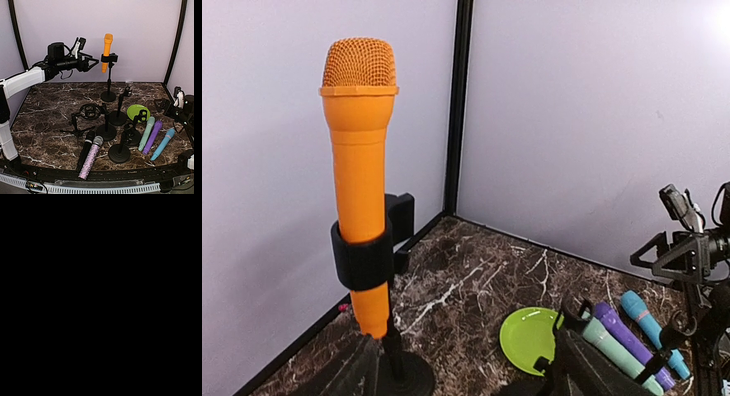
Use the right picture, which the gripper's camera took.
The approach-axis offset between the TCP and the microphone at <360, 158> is 9.2 cm.
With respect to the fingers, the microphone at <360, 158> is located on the left.
